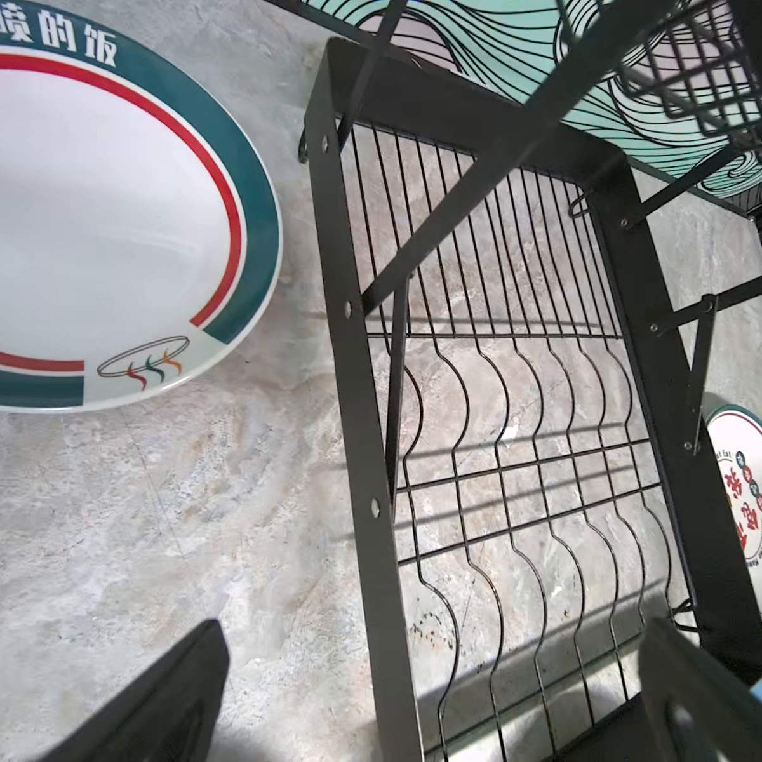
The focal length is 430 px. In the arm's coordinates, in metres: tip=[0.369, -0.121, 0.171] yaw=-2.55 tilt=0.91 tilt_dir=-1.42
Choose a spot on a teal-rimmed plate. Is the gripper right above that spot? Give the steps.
Teal-rimmed plate: at (28, 219)
Going straight down, the gripper lands at: (290, 581)
Error right in the picture ≈ -0.141 m
Error up in the picture ≈ 0.156 m
Picture right, in the arm's axes = (cos(yaw), sin(yaw)) = (cos(-2.55), sin(-2.55)) = (-0.830, -0.558)
Picture up, in the arm's axes = (-sin(yaw), cos(yaw)) = (0.558, -0.830)
Move = error right × picture right + error up × picture up = -0.141 × (-0.830, -0.558) + 0.156 × (0.558, -0.830) = (0.204, -0.051) m
Target = tip + move = (0.369, -0.121) + (0.204, -0.051) = (0.573, -0.172) m
Distance to move = √(0.204² + (-0.051)²) = 0.210 m
Lined up (within 0.02 m)? 0.210 ≥ 0.02, so no
